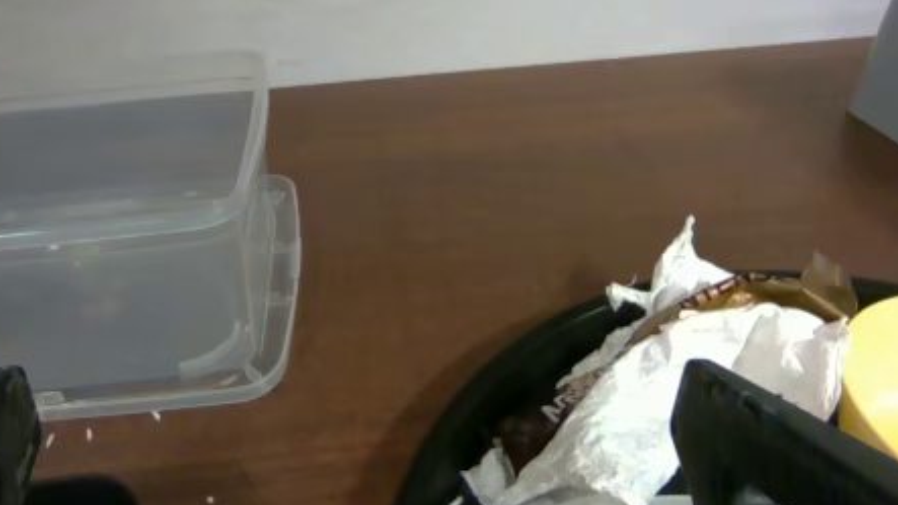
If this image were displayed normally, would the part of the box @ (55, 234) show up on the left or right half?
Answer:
Left.
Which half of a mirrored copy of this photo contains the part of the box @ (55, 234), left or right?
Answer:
Right.
